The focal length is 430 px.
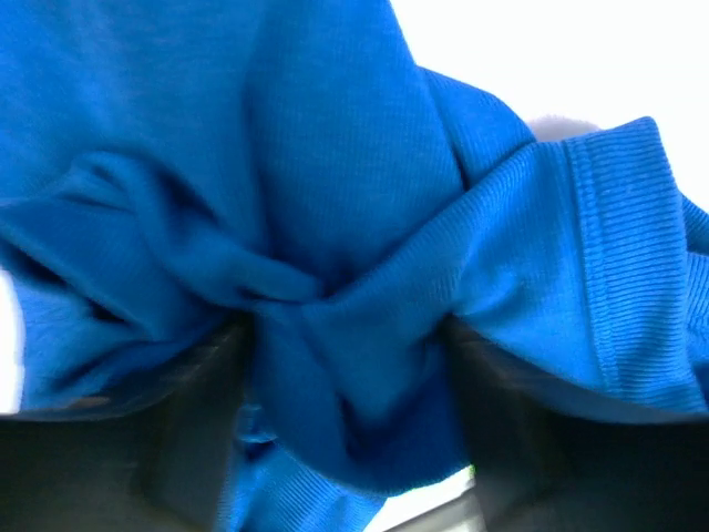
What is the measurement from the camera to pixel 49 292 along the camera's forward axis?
116mm

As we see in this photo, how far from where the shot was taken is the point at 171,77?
0.112 meters

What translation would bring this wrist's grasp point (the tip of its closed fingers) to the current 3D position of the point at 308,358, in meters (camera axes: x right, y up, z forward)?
(-0.012, -0.006, -0.026)

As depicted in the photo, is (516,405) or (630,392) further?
(630,392)

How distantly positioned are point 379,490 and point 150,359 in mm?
75

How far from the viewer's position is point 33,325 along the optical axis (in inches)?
4.62

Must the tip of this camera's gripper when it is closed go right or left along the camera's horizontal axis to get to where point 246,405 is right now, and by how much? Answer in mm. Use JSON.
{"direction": "left", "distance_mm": 28}

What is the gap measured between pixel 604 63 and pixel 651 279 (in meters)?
0.068

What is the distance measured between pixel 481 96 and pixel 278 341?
0.300ft

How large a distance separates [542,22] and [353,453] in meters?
0.140

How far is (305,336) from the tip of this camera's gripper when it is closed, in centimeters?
3.1

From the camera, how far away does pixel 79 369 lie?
0.118 m

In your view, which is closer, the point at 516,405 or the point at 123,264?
the point at 516,405

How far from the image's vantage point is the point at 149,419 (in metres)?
0.063

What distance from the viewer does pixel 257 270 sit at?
11.8cm

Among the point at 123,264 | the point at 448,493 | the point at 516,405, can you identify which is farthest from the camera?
the point at 448,493

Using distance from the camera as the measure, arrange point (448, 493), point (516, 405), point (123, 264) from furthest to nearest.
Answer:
1. point (448, 493)
2. point (123, 264)
3. point (516, 405)

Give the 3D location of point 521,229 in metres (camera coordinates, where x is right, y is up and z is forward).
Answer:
(0.047, 0.011, 0.122)

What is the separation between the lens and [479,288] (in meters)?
0.121

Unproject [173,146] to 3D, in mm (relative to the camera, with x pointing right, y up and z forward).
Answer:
(-49, 33, 115)

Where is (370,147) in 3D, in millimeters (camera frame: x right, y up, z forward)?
(4, 32, 113)

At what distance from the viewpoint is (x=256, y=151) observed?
4.56 inches

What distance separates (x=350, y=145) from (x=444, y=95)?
33 mm

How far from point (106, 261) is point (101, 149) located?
0.032 metres

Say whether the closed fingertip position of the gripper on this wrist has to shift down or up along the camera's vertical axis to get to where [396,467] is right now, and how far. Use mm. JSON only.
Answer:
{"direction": "down", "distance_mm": 38}

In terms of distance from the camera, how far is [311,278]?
0.121 metres
